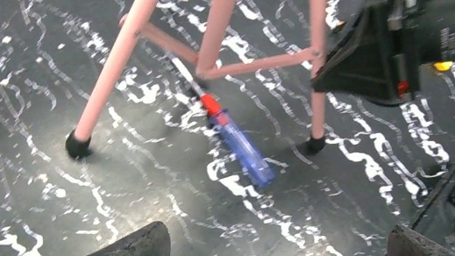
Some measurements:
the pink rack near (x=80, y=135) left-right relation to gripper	left
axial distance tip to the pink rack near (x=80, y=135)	17.1 centimeters
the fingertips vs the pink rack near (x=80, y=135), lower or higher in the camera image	lower
